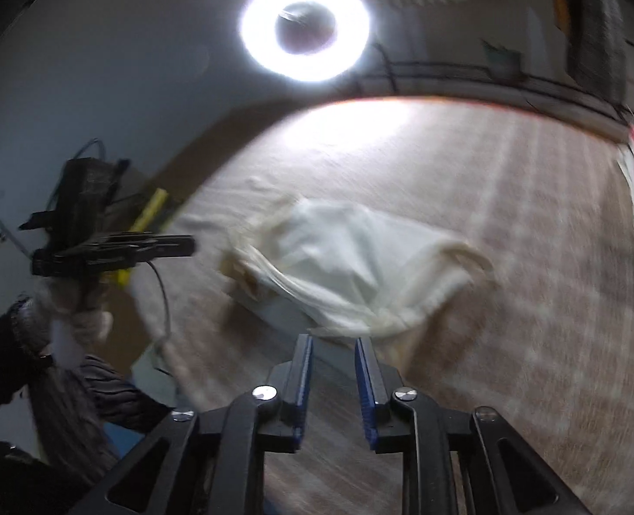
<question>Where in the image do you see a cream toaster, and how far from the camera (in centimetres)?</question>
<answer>not visible</answer>
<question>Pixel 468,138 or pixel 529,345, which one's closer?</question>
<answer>pixel 529,345</answer>
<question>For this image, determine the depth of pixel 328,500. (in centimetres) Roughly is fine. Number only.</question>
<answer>13</answer>
